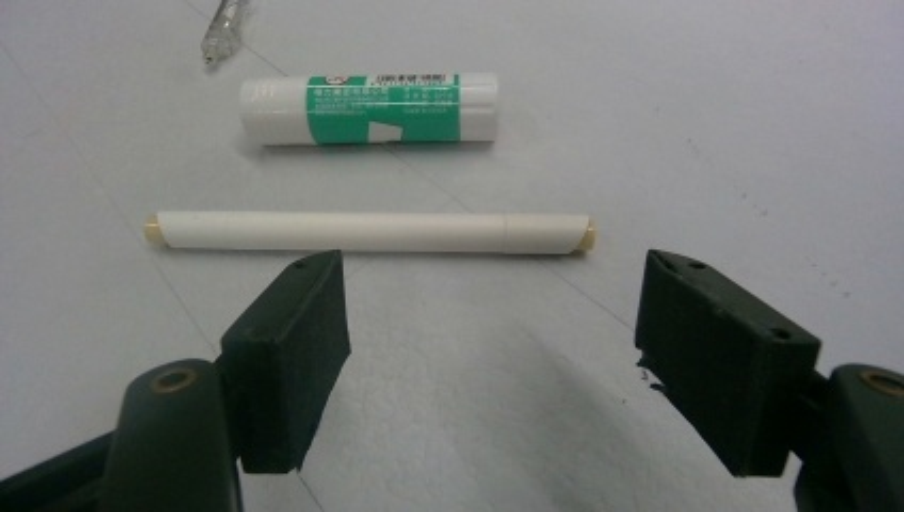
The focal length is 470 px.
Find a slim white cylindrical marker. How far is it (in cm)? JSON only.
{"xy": [519, 233], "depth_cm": 14.9}
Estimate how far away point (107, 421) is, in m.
0.127
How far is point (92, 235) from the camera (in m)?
0.166
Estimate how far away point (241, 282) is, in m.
0.152
